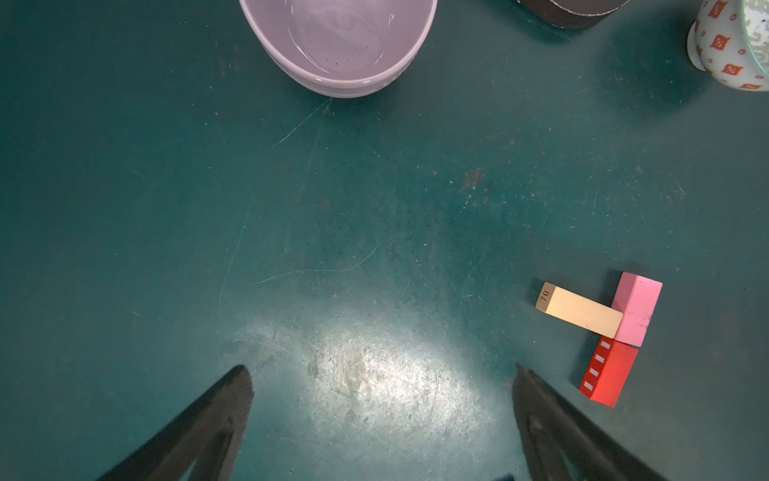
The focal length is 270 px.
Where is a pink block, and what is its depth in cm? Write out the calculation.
Location: (637, 310)
Edges: (621, 342), (643, 277)
Size in the image = sqrt((643 - 621)^2 + (342 - 277)^2) = 69 px
True size: about 5.8 cm
Depth = focal length * true size / size in the image = 270 * 5.8 / 69 = 22.7 cm
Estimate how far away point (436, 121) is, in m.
0.22
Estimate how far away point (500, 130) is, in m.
0.23
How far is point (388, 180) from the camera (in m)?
0.22
